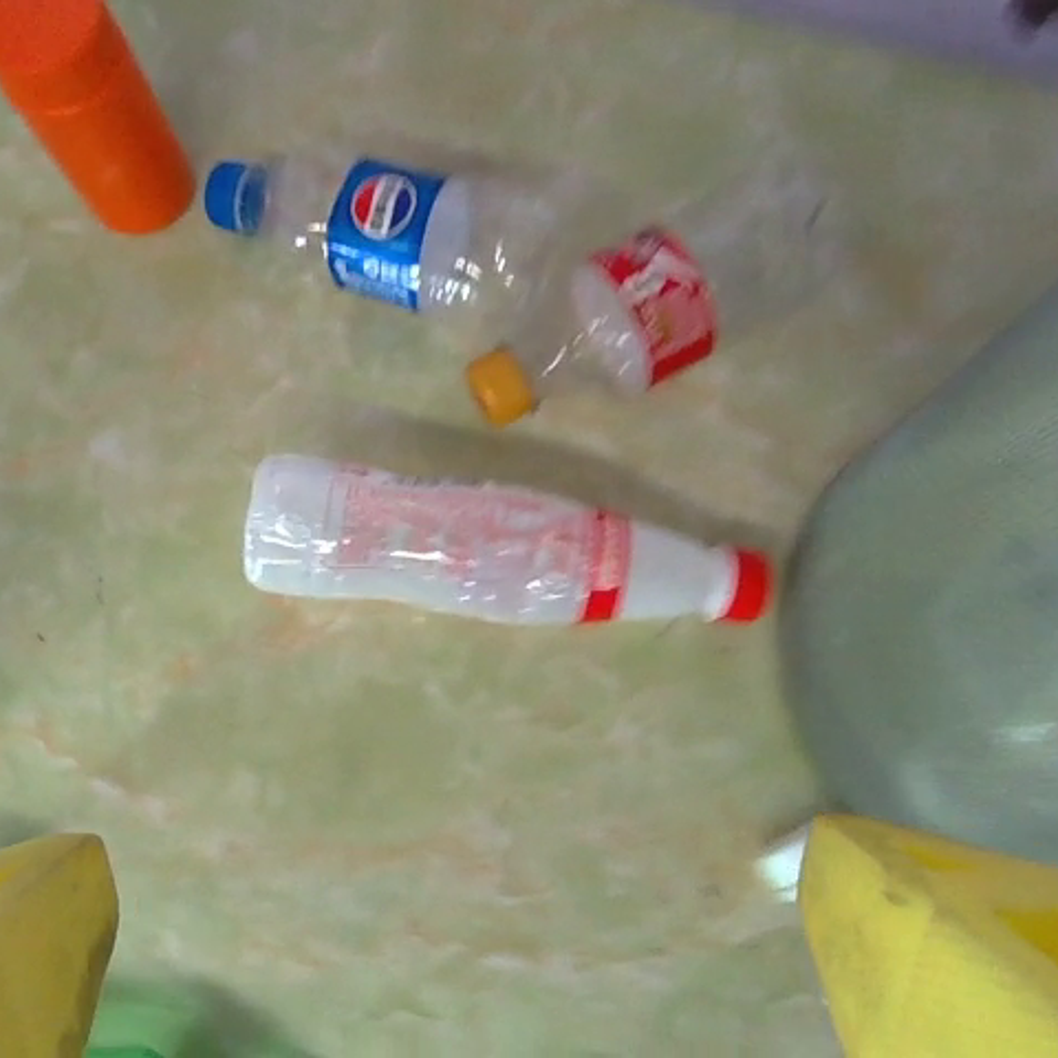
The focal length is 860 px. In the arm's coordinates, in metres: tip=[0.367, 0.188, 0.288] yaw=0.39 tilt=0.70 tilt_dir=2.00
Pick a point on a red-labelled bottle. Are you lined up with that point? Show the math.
Red-labelled bottle: pixel (611, 329)
Spot straight below the gripper: (479, 792)
Error right in the picture ≈ 0.058 m
Error up in the picture ≈ 0.174 m
Picture right, in the arm's axes = (cos(yaw), sin(yaw)) = (cos(0.39), sin(0.39)) = (0.925, 0.380)
Picture up, in the arm's axes = (-sin(yaw), cos(yaw)) = (-0.380, 0.925)
Move = error right × picture right + error up × picture up = 0.058 × (0.925, 0.380) + 0.174 × (-0.380, 0.925) = (-0.012, 0.183) m
Target = tip + move = (0.367, 0.188) + (-0.012, 0.183) = (0.355, 0.371) m
Length of the move = √((-0.012)² + 0.183²) = 0.183 m
Lined up (within 0.02 m)? 0.183 ≥ 0.02, so no
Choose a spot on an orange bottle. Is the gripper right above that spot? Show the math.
Orange bottle: pixel (82, 100)
Spot straight below the gripper: (479, 792)
Error right in the picture ≈ -0.142 m
Error up in the picture ≈ 0.259 m
Picture right, in the arm's axes = (cos(yaw), sin(yaw)) = (cos(0.39), sin(0.39)) = (0.925, 0.380)
Picture up, in the arm's axes = (-sin(yaw), cos(yaw)) = (-0.380, 0.925)
Move = error right × picture right + error up × picture up = -0.142 × (0.925, 0.380) + 0.259 × (-0.380, 0.925) = (-0.230, 0.186) m
Target = tip + move = (0.367, 0.188) + (-0.230, 0.186) = (0.137, 0.374) m
Length of the move = √((-0.230)² + 0.186²) = 0.296 m
Lined up (within 0.02 m)? 0.296 ≥ 0.02, so no
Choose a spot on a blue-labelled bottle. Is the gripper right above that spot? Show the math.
Blue-labelled bottle: pixel (391, 232)
Spot straight below the gripper: (479, 792)
Error right in the picture ≈ -0.027 m
Error up in the picture ≈ 0.218 m
Picture right, in the arm's axes = (cos(yaw), sin(yaw)) = (cos(0.39), sin(0.39)) = (0.925, 0.380)
Picture up, in the arm's axes = (-sin(yaw), cos(yaw)) = (-0.380, 0.925)
Move = error right × picture right + error up × picture up = -0.027 × (0.925, 0.380) + 0.218 × (-0.380, 0.925) = (-0.108, 0.191) m
Target = tip + move = (0.367, 0.188) + (-0.108, 0.191) = (0.259, 0.379) m
Length of the move = √((-0.108)² + 0.191²) = 0.219 m
Lined up (within 0.02 m)? 0.219 ≥ 0.02, so no
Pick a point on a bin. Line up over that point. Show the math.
Bin: pixel (986, 596)
Spot straight below the gripper: (479, 792)
Error right in the picture ≈ 0.130 m
Error up in the picture ≈ 0.048 m
Picture right, in the arm's axes = (cos(yaw), sin(yaw)) = (cos(0.39), sin(0.39)) = (0.925, 0.380)
Picture up, in the arm's axes = (-sin(yaw), cos(yaw)) = (-0.380, 0.925)
Move = error right × picture right + error up × picture up = 0.130 × (0.925, 0.380) + 0.048 × (-0.380, 0.925) = (0.102, 0.094) m
Target = tip + move = (0.367, 0.188) + (0.102, 0.094) = (0.469, 0.282) m
Length of the move = √(0.102² + 0.094²) = 0.139 m
Lined up before moving (within 0.02 m)? 0.139 ≥ 0.02, so no
